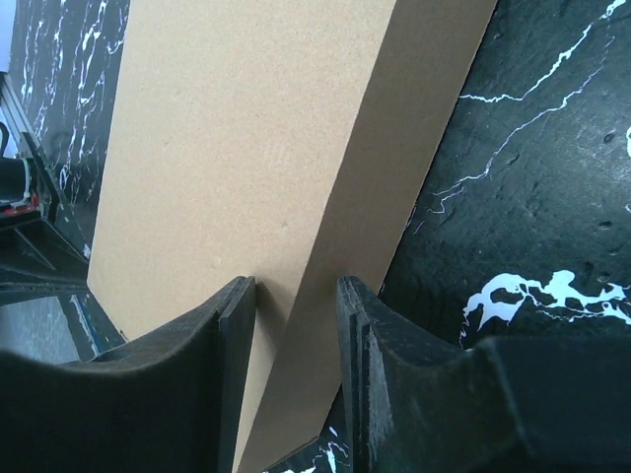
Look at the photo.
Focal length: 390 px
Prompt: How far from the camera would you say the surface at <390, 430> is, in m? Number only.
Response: 0.063

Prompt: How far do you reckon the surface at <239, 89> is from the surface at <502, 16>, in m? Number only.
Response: 0.106

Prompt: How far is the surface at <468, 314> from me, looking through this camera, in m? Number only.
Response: 0.159

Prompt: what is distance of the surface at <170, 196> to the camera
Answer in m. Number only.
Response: 0.188

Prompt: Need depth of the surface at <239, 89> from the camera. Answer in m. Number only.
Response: 0.151

